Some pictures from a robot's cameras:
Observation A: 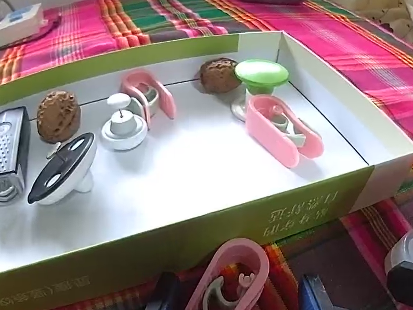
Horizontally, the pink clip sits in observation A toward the left.
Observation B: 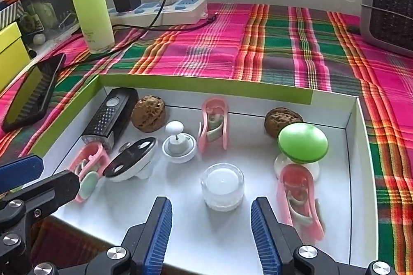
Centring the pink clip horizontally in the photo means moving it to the left.
